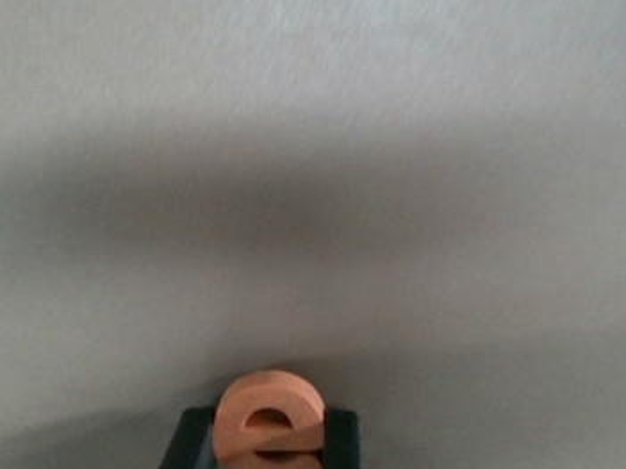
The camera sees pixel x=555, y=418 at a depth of 16.6cm.
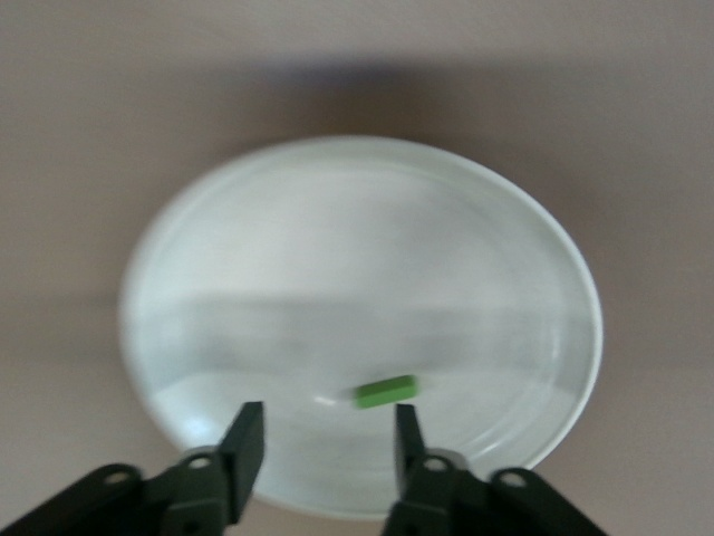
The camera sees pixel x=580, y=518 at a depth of 9.4cm.
